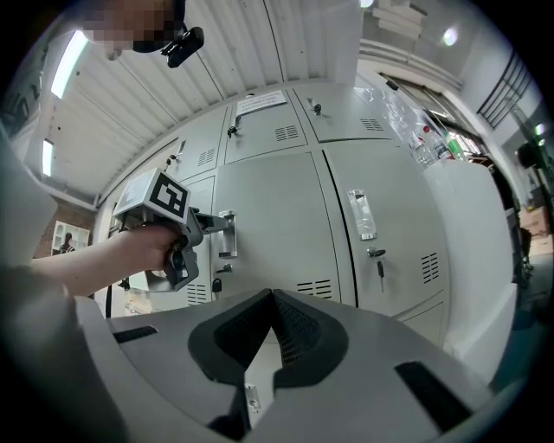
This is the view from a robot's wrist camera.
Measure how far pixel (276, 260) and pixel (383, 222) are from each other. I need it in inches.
Approx. 9.6 in
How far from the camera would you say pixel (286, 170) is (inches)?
Approx. 12.4 in
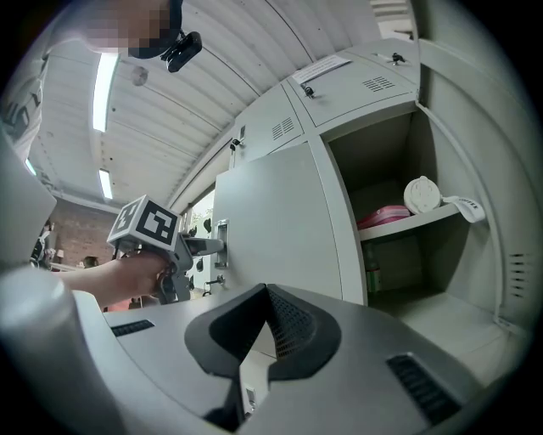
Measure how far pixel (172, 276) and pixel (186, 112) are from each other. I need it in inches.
Approx. 78.4 in
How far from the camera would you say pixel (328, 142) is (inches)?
Approx. 9.6 in
